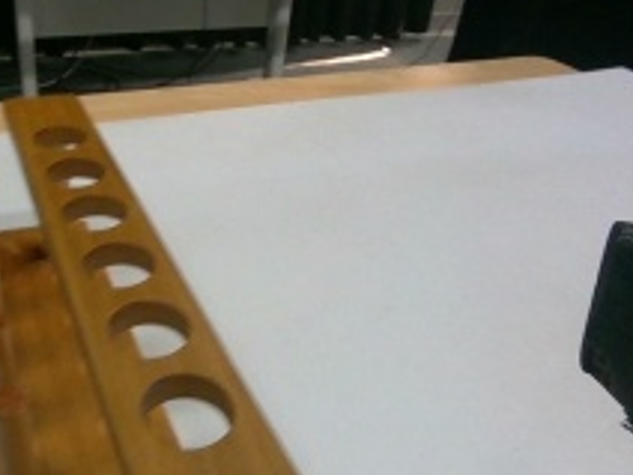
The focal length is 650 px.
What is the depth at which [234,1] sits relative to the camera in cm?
188.0

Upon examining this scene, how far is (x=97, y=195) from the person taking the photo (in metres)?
0.222

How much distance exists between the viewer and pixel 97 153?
0.246 meters

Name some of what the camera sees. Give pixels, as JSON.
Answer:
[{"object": "wooden rack", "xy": [150, 354]}]

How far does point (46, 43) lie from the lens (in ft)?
6.761

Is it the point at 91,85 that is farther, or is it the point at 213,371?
the point at 91,85

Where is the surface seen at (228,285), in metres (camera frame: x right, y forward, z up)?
(-0.045, 0.330, -0.024)

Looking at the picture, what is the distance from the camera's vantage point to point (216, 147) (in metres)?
0.451

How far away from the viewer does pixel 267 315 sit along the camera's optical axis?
31.5 centimetres

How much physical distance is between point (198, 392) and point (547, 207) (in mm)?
345

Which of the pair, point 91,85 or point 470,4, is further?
point 91,85

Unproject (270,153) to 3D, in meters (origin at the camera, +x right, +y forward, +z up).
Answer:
(-0.033, 0.455, 0.059)

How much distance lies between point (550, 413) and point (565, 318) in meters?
0.074

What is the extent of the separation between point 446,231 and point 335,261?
0.269ft

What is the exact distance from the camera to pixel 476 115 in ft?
1.881

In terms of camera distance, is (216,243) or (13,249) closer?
(13,249)

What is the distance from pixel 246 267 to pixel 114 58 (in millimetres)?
2075

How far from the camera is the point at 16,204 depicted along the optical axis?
354 mm
